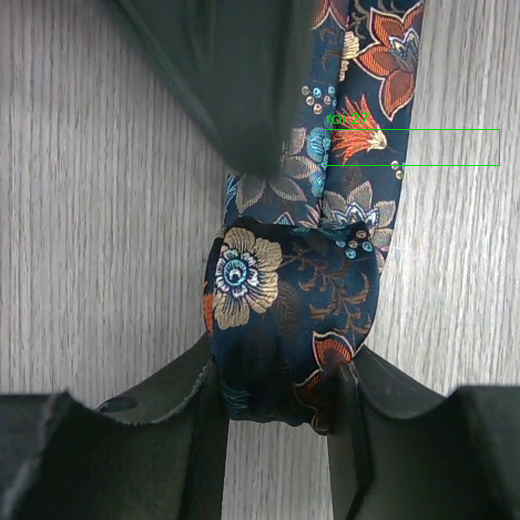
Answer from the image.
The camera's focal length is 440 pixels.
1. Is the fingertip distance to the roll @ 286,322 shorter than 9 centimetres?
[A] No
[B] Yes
[B]
